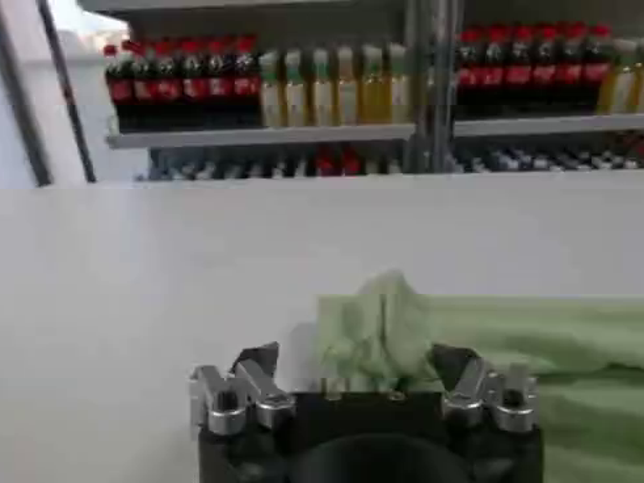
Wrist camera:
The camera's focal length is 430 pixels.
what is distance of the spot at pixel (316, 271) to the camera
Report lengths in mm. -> The camera is 355 mm from the spot at pixel (316, 271).
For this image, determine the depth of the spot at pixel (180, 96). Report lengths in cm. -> Its depth is about 123.3 cm.
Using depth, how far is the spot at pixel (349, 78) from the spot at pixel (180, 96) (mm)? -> About 480 mm apart.
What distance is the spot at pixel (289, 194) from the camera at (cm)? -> The spot at pixel (289, 194) sits about 52.7 cm away.
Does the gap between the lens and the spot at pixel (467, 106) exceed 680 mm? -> Yes.
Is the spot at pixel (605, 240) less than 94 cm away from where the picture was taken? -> Yes.
